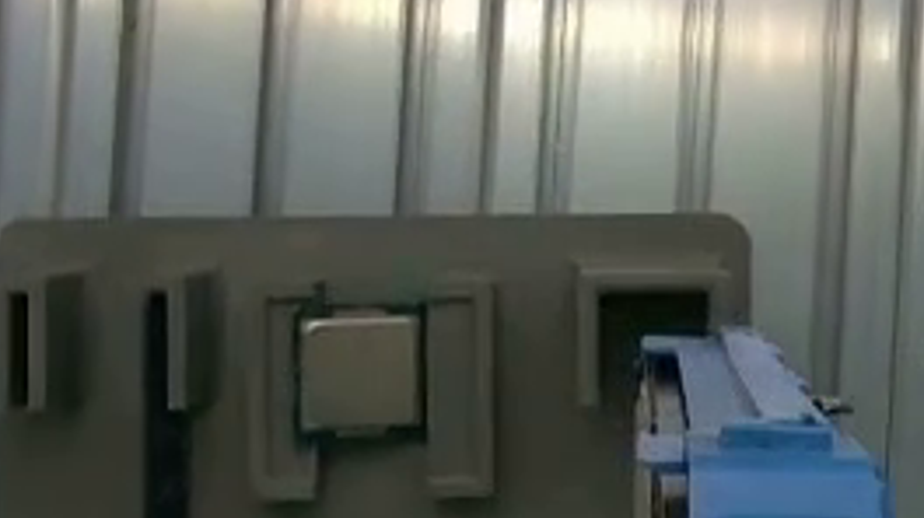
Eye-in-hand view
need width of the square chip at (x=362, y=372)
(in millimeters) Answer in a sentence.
The square chip at (x=362, y=372) has a width of 32 mm.

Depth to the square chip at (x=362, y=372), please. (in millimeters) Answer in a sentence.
The camera sees the square chip at (x=362, y=372) at a depth of 374 mm.

